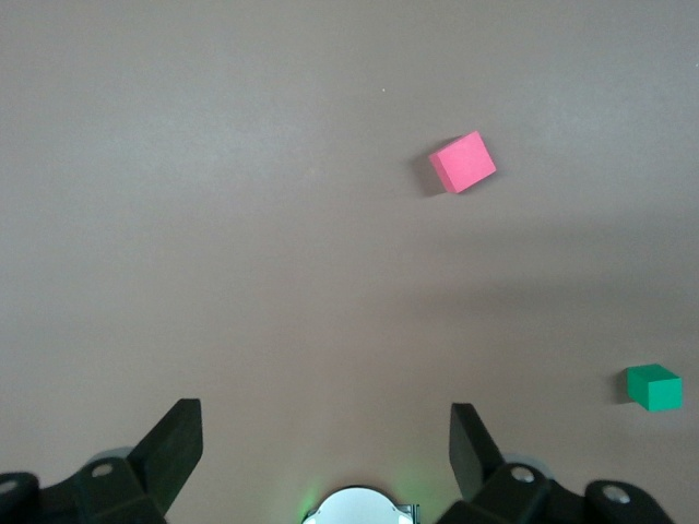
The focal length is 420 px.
### Estimate how far from the lens the surface at (277, 272) is. Round it. Spell it out.
sixty-four centimetres

### Work out how far the surface at (20, 469) is from the camera's viewpoint. Round it. Spell it out.
seventy-one centimetres

### Taking depth into account, what's the distance between the surface at (20, 469) and the surface at (189, 297)? Round it. Spell it out.
forty-three centimetres

